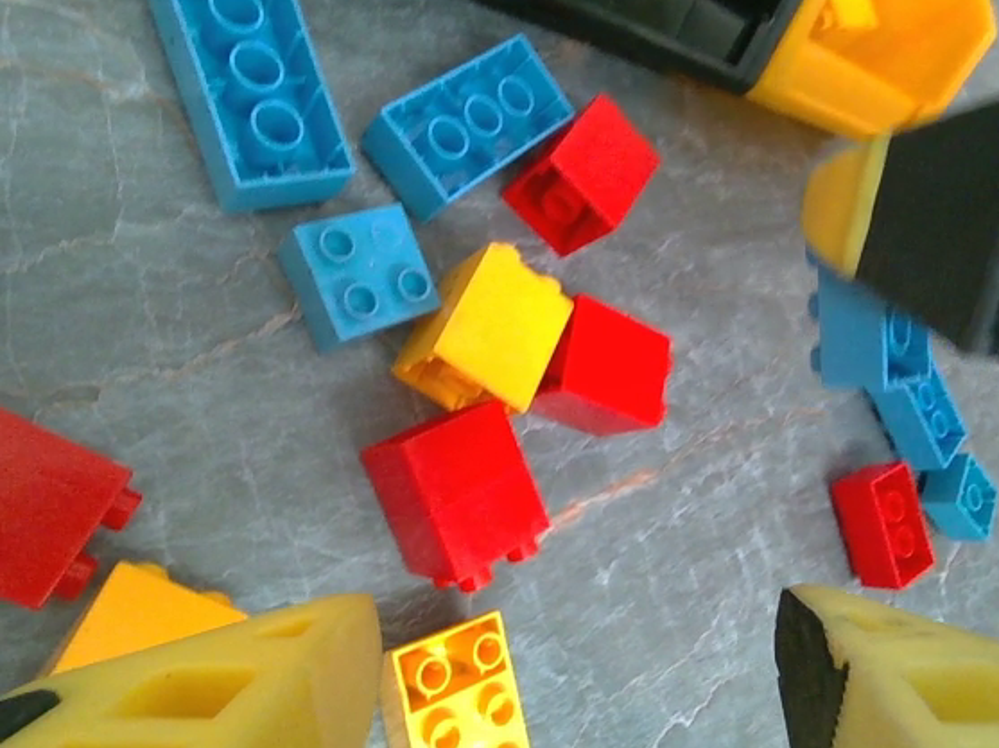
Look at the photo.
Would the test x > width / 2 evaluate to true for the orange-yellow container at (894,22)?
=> yes
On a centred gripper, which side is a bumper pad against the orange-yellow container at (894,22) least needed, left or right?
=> left
